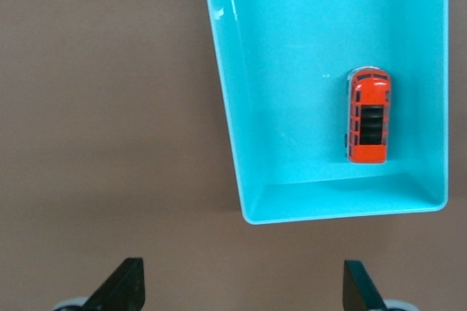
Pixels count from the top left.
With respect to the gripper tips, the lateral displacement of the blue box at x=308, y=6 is 0.065m right.
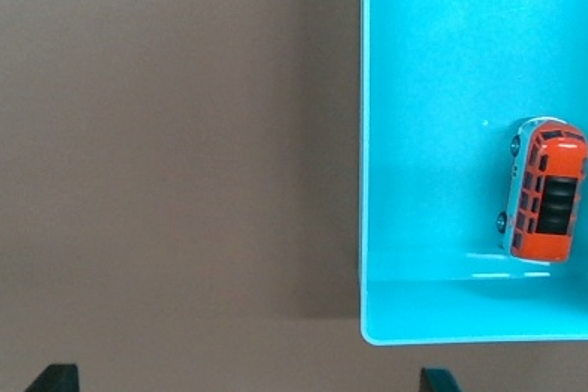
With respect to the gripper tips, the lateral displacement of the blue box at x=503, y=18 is 0.198m right.
